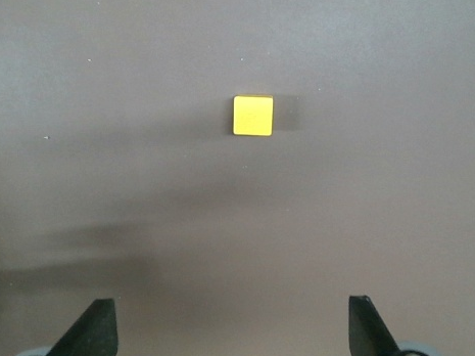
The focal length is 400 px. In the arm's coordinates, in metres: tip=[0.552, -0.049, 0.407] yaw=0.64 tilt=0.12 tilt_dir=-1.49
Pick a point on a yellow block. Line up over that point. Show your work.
Yellow block: pixel (252, 108)
Spot straight below the gripper: (266, 138)
Offset right in the picture ≈ -0.016 m
Offset up in the picture ≈ 0.047 m
Picture right, in the arm's axes = (cos(yaw), sin(yaw)) = (cos(0.64), sin(0.64)) = (0.802, 0.597)
Picture up, in the arm's axes = (-sin(yaw), cos(yaw)) = (-0.597, 0.802)
Move = offset right · picture right + offset up · picture up = -0.016 · (0.802, 0.597) + 0.047 · (-0.597, 0.802) = (-0.041, 0.028) m
Target = tip + move = (0.552, -0.049) + (-0.041, 0.028) = (0.511, -0.021) m
Distance to move = √((-0.041)² + 0.028²) = 0.050 m
Lined up before moving (within 0.02 m)? 0.050 ≥ 0.02, so no
